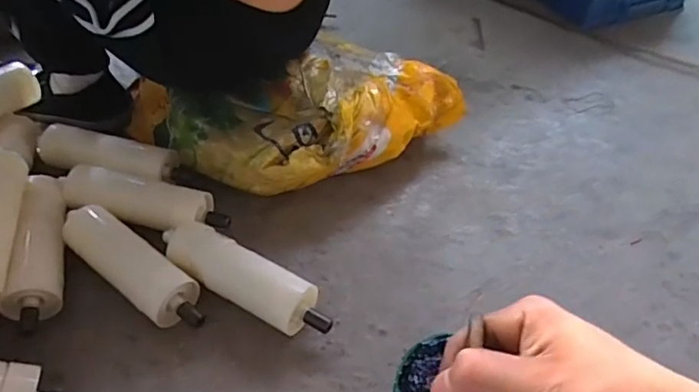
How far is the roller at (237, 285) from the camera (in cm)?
64.4
